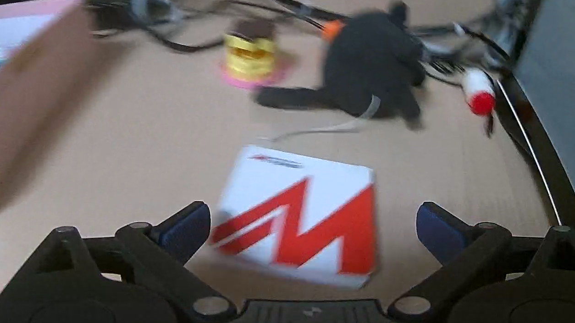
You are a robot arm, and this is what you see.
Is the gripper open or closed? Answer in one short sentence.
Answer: The gripper is open.
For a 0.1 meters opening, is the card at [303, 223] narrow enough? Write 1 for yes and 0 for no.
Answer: 1
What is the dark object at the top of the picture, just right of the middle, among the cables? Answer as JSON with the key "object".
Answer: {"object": "black plush toy"}
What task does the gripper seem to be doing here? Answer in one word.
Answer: Grasping
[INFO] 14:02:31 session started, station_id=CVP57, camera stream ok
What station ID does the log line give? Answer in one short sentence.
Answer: The station ID is CVP57.
